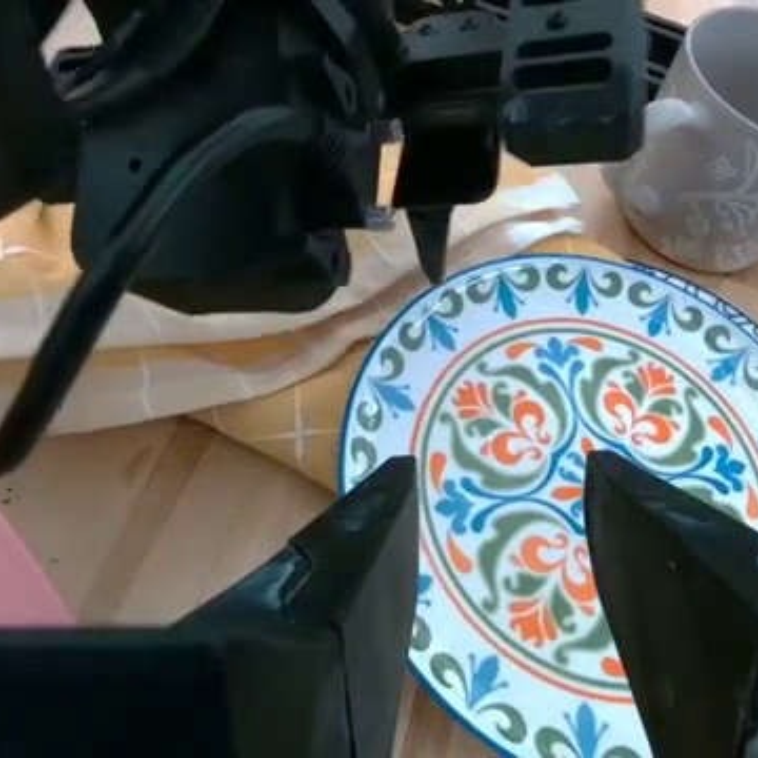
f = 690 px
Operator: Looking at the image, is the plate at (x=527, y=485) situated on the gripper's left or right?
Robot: Easy: right.
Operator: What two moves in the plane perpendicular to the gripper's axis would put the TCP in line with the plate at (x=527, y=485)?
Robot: Go 1.0in to the right and 2.8in down.
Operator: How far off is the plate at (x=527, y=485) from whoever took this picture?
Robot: Looks like 10.1in.
